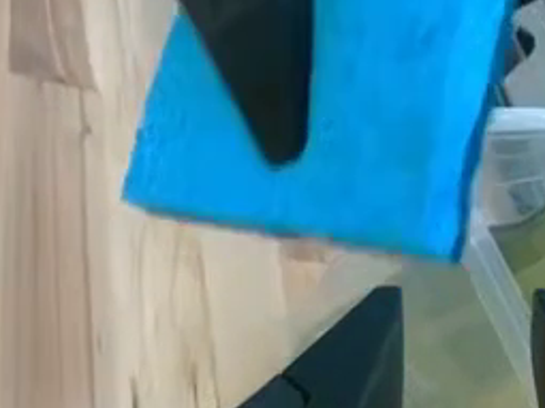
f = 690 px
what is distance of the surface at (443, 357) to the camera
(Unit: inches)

10.9in

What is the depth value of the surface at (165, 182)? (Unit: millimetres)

179mm

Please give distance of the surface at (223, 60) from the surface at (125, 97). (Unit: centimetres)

22.0cm

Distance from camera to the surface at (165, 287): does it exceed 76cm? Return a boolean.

false

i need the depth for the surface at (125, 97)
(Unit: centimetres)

37.2cm

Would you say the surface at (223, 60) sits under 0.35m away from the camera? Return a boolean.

true

